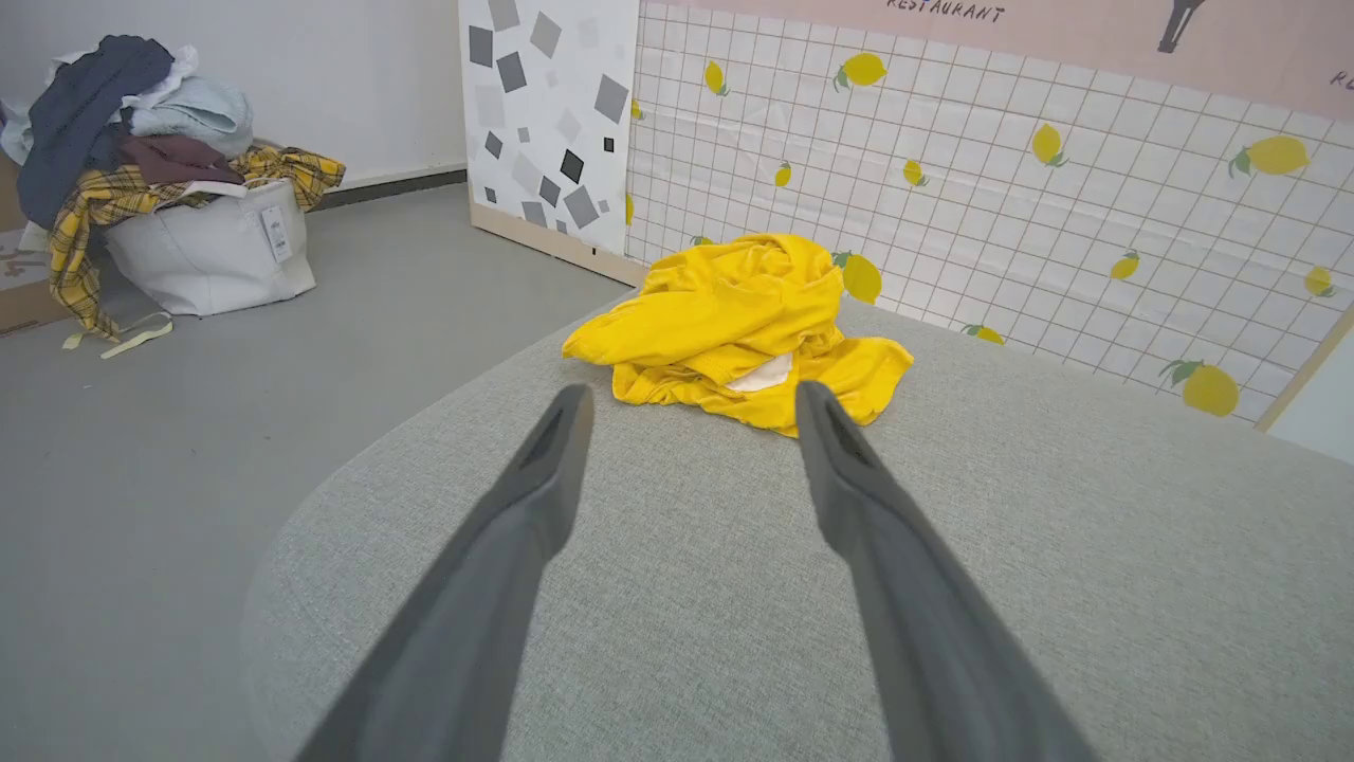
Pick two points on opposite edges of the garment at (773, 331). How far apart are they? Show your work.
Actual size ~ 21.4 cm
Opposite edges: (625, 301), (912, 360)
Size in the image = sqrt((912 - 625)**2 + (360 - 301)**2) = 293 px
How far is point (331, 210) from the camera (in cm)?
155.6
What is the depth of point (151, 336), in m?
0.949
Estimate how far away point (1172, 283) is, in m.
0.769
